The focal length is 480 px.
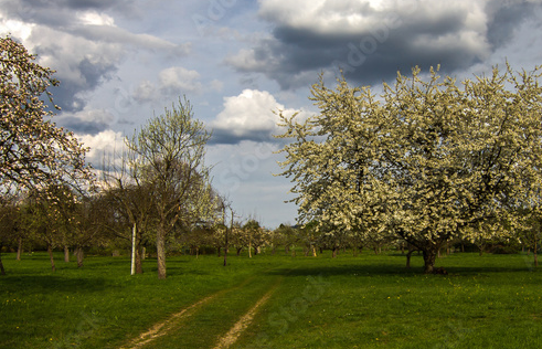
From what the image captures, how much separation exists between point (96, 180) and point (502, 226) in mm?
22081

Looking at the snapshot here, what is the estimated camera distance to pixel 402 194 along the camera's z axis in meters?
27.3

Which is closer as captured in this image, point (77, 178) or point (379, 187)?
point (77, 178)

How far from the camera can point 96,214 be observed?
5442 centimetres

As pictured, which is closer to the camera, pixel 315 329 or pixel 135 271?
pixel 315 329

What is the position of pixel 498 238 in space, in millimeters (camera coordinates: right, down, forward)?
(13763, 3835, 27674)

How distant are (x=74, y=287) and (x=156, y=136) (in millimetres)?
15146

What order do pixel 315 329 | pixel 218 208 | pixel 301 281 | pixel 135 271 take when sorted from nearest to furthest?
1. pixel 315 329
2. pixel 301 281
3. pixel 135 271
4. pixel 218 208

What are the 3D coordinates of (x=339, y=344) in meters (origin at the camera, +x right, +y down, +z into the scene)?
(1.78, 4.27, 11.96)

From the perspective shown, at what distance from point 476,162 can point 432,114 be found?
12.9 ft

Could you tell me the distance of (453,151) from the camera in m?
27.2

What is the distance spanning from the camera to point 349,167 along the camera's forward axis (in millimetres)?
29394

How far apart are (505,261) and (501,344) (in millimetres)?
42649

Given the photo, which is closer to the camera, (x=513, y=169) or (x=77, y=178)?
(x=77, y=178)

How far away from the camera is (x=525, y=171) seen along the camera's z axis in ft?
88.8

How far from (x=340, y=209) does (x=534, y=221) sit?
13.0 metres

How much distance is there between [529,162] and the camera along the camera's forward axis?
2691 centimetres

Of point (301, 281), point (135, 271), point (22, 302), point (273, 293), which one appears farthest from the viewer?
point (135, 271)

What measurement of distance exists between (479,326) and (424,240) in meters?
16.9

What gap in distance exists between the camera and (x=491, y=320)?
13575 mm

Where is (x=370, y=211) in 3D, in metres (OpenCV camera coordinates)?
(5.93, 2.18, 27.69)

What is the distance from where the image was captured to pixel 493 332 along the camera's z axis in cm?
1159

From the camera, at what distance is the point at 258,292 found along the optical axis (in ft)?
87.2
